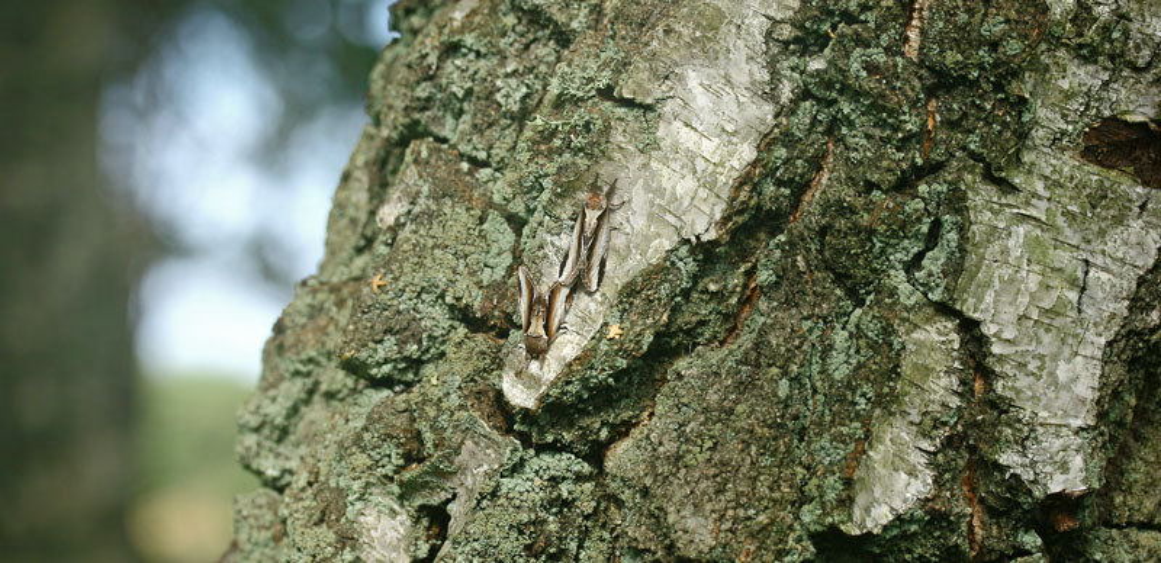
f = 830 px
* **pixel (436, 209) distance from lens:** 22.8 cm.
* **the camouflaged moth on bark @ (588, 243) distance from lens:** 20.2 cm.
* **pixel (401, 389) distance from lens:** 22.4 cm.
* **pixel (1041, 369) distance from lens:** 19.0 cm.
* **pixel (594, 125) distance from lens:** 21.0 cm.
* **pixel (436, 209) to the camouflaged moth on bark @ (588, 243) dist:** 5.1 cm.
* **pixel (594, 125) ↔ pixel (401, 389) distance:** 8.8 cm.
